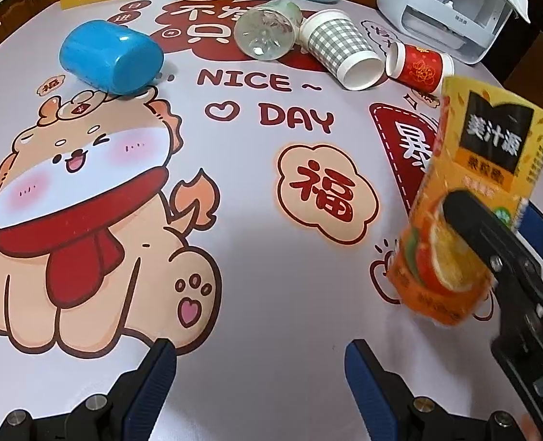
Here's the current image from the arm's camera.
Of the spot at 204,350 and the spot at 364,352, the one farther from the camera is the spot at 204,350.
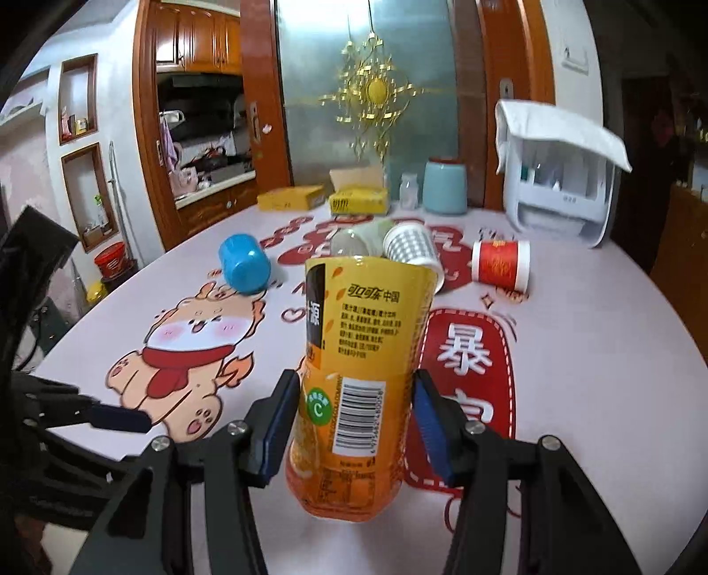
Of the spot at 169,299 and the spot at 233,112, the one farther from the camera is the spot at 233,112.
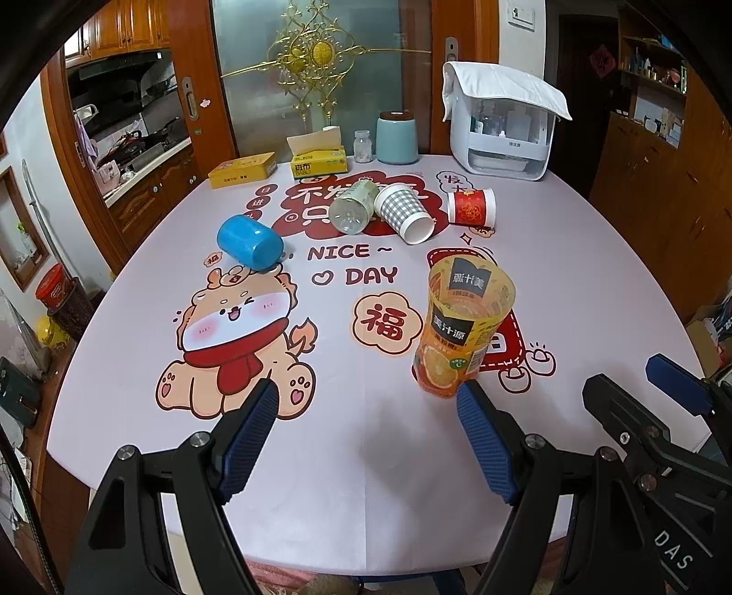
Of the spot at 358,417 and the spot at 375,321, the one farther from the camera is the spot at 375,321.
